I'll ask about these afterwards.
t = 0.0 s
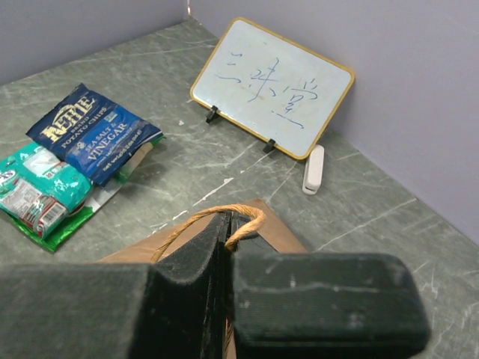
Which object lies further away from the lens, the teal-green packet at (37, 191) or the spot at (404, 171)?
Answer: The spot at (404, 171)
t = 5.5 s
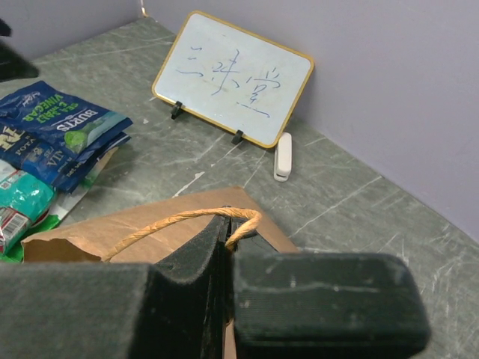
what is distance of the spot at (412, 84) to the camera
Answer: 50.3 cm
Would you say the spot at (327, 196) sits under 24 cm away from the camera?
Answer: Nope
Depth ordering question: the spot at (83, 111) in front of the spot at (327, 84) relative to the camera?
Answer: Yep
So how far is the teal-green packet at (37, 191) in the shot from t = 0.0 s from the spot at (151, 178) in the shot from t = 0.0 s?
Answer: 18.6 cm
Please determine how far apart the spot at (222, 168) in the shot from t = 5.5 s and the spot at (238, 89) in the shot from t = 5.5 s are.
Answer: 17.2 cm
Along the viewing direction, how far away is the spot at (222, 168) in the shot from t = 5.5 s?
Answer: 59.1 cm
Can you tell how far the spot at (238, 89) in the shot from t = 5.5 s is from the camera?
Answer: 62.0 cm
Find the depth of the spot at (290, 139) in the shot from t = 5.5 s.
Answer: 60.9 cm
